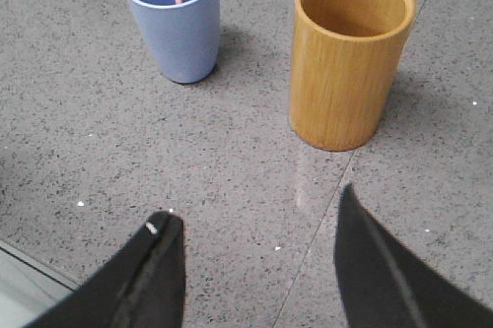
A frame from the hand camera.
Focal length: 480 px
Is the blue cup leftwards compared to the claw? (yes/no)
Yes.
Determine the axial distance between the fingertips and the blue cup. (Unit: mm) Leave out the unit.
293
